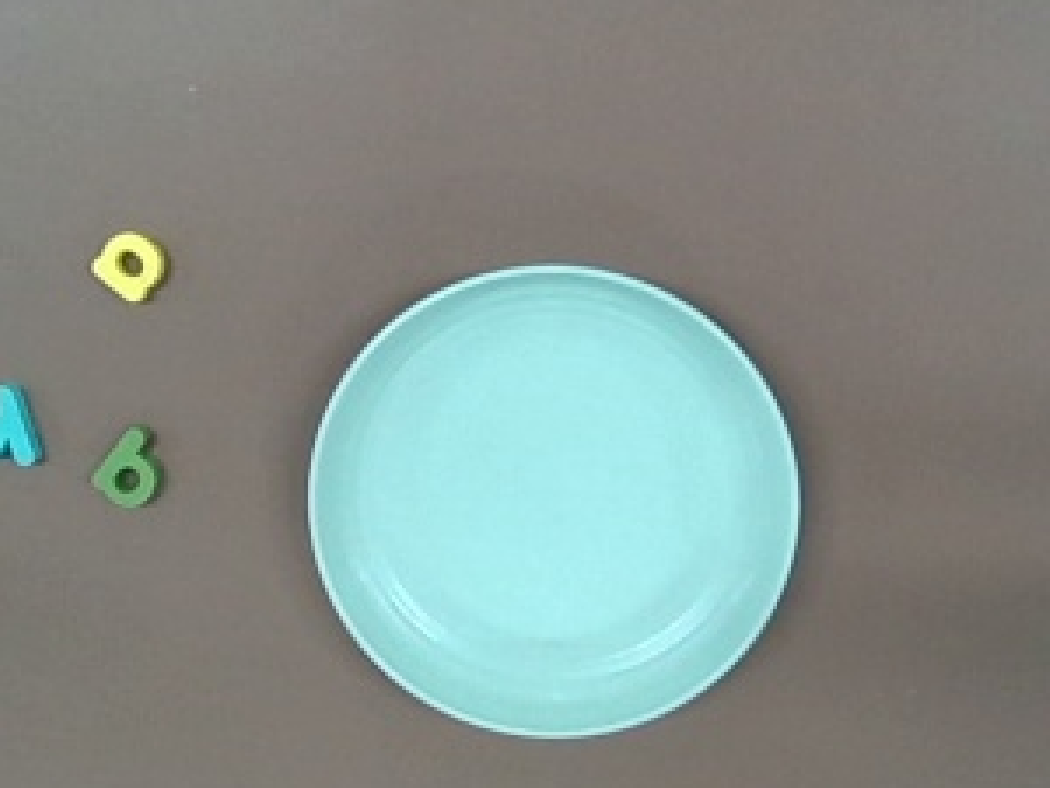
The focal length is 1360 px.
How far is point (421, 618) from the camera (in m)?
0.57
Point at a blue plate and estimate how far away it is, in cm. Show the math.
Location: (558, 481)
Opposite edges: (309, 502), (799, 502)
Apparent span = 799 - 309 = 490 px
Physical span ≈ 19.8 cm
Distance = focal length * physical span / apparent span = 1360 * 19.8 / 490 = 55.0 cm
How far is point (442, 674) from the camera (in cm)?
57.2
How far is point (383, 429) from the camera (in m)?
0.56
